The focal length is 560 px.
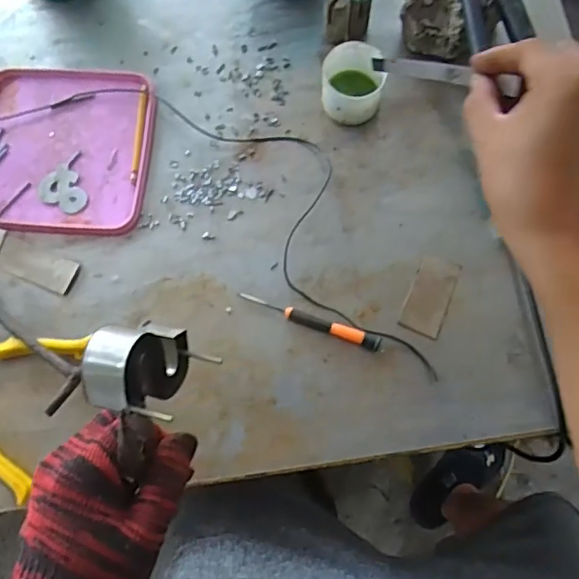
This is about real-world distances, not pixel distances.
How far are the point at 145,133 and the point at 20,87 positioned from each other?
6.19 inches

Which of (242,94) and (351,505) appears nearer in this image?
(242,94)

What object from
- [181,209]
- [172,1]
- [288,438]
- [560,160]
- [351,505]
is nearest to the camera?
[560,160]

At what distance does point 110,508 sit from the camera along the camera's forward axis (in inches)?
11.98

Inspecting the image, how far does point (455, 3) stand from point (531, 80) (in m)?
0.29

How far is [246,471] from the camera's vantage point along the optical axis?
52.1 centimetres

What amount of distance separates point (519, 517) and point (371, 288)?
13.83 inches

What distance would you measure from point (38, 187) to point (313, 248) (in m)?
0.30

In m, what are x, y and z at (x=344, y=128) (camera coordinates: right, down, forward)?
(0.059, -0.173, 0.603)

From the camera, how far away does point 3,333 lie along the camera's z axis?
1.797 ft

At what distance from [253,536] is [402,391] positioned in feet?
0.66

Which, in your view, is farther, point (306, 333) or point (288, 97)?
point (288, 97)

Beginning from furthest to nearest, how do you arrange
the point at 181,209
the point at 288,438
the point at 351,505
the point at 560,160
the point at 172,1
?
the point at 351,505, the point at 172,1, the point at 181,209, the point at 288,438, the point at 560,160

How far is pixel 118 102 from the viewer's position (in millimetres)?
618

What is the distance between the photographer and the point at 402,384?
0.54 meters

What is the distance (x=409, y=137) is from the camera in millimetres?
601

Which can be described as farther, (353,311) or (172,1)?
(172,1)

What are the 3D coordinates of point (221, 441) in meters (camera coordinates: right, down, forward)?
(-0.064, 0.144, 0.529)

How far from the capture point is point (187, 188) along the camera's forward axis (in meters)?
0.59

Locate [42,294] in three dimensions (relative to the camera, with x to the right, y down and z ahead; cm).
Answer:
(-25.1, 0.5, 56.8)

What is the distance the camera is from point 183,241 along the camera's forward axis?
579mm

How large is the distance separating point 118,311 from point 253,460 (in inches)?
7.76

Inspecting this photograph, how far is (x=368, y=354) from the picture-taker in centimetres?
53.7
